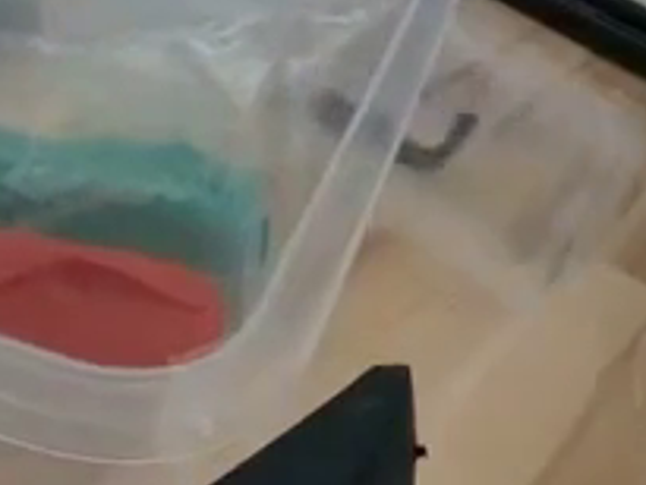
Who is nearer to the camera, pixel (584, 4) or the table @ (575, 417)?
It looks like the table @ (575, 417) is nearer.

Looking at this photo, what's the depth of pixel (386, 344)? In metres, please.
Depth: 0.408 metres.

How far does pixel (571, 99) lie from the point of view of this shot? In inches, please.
Close to 24.5 inches.

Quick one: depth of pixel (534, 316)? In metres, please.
Somewhere near 0.445 metres.

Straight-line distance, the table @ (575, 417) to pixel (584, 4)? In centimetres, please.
Around 39.6 centimetres, point to point.

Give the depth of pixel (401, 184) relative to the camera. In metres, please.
Looks like 0.501 metres.

